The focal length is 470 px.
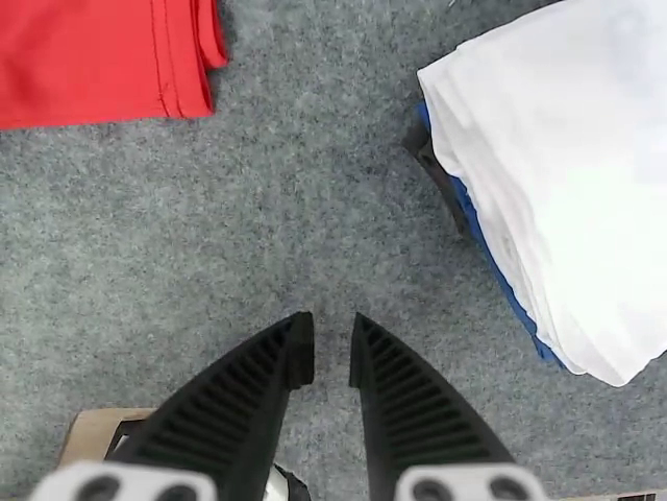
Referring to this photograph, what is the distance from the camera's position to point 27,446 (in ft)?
0.856

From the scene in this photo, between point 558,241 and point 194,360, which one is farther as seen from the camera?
point 194,360

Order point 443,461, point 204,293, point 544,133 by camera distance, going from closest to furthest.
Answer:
point 443,461 < point 544,133 < point 204,293

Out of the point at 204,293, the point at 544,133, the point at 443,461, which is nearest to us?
the point at 443,461

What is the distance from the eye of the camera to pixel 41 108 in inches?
8.11

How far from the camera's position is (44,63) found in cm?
20.1

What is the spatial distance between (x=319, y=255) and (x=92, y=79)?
12.8 cm

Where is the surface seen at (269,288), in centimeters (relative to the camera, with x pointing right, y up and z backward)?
(-3.8, -1.9, -24.2)

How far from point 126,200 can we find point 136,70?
0.060 metres

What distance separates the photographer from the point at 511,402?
0.272 meters

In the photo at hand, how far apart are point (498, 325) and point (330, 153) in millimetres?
130

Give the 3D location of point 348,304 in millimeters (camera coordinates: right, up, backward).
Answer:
(3, -28, -248)

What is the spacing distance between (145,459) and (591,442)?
0.932 feet

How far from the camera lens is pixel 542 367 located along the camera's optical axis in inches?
10.50

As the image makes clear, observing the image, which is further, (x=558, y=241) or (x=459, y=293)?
(x=459, y=293)

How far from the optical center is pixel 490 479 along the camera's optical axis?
0.074m

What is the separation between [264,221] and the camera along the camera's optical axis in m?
0.233

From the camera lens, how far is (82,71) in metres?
0.204

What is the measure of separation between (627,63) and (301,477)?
257mm

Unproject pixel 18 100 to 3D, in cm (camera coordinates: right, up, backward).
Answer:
(-14.1, 6.5, -20.3)

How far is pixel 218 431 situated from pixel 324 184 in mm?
156

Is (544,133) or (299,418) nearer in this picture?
(544,133)

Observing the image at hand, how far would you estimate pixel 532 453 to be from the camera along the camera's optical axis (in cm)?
28.3
